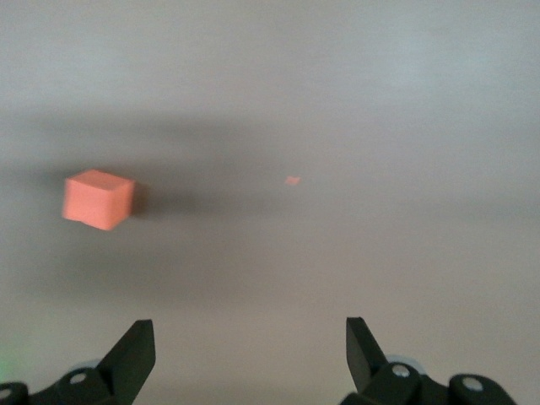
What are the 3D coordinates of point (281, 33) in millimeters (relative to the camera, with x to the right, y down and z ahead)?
(12, -215, 409)

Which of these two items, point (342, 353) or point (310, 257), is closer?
point (310, 257)

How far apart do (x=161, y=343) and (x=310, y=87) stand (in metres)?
0.490

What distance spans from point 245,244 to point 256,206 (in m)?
0.065

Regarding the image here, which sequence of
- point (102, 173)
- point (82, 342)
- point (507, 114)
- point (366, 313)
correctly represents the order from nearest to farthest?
point (507, 114) < point (102, 173) < point (366, 313) < point (82, 342)

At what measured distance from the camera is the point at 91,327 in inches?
22.30

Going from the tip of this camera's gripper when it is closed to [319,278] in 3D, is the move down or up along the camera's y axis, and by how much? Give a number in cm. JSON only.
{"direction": "down", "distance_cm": 5.8}

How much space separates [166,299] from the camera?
1.791ft

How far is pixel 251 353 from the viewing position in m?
0.567

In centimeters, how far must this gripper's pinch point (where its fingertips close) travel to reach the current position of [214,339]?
44.6

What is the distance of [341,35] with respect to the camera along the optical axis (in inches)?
15.95

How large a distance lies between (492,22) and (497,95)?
8.7cm

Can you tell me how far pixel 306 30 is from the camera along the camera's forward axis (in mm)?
407

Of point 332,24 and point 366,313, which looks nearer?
point 332,24

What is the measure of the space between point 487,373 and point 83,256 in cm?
69.4

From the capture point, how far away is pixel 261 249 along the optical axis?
0.504 m

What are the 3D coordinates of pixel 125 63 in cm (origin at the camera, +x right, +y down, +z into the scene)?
(-19.6, -18.7, 43.3)

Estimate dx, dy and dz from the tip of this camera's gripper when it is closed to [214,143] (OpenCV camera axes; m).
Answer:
(-0.070, -0.144, 0.295)

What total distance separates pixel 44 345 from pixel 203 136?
0.487 meters

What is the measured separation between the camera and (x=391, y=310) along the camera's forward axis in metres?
0.519

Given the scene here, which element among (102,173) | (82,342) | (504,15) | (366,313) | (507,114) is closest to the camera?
(504,15)

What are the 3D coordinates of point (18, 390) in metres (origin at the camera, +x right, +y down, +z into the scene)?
(-0.075, 0.055, 0.096)

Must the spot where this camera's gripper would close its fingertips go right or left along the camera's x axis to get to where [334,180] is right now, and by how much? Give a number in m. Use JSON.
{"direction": "right", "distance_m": 0.099}

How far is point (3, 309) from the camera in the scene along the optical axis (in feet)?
1.845

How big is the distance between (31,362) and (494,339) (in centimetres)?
80.9

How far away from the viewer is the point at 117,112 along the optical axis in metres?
0.453
